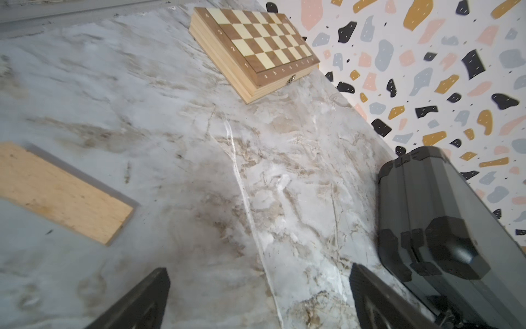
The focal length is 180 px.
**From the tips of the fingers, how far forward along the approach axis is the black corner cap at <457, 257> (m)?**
0.076

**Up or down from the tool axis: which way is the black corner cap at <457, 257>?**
down

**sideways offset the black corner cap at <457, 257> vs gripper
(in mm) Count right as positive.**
+215

